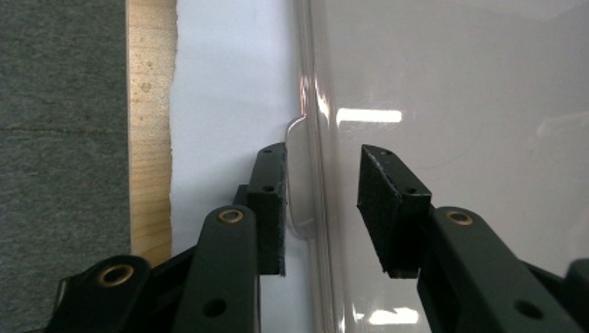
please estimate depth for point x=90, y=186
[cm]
66.4 centimeters
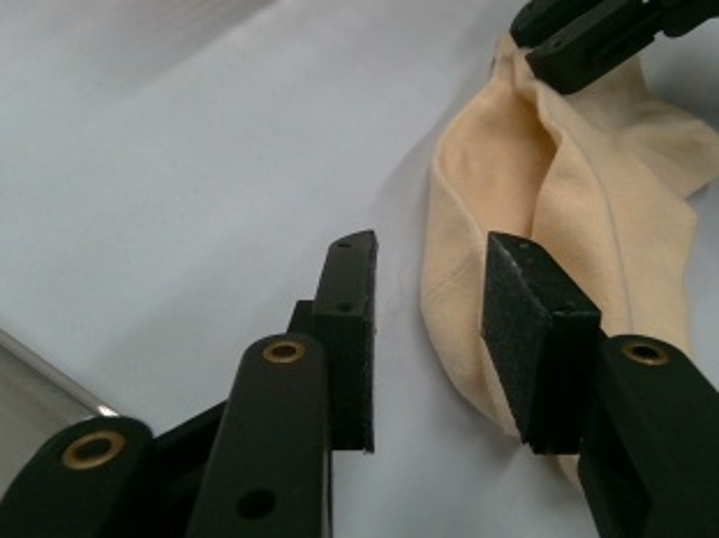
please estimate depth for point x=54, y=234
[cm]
13.7 centimeters
